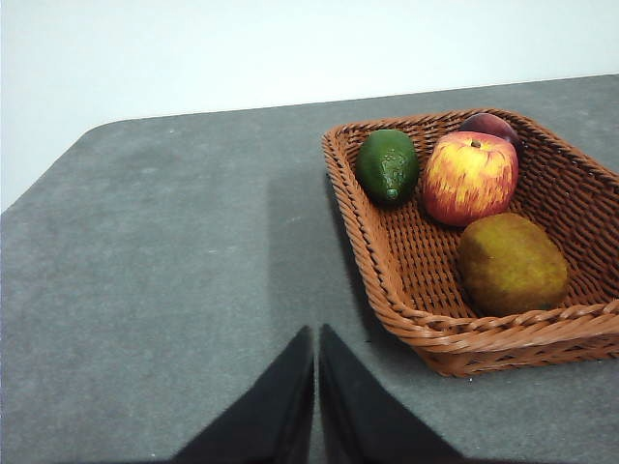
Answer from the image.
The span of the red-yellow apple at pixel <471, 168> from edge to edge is 67 mm.
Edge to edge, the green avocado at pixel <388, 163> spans 54 mm.
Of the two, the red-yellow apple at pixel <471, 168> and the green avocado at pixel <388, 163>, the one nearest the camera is the red-yellow apple.
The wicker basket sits 337 mm from the camera.
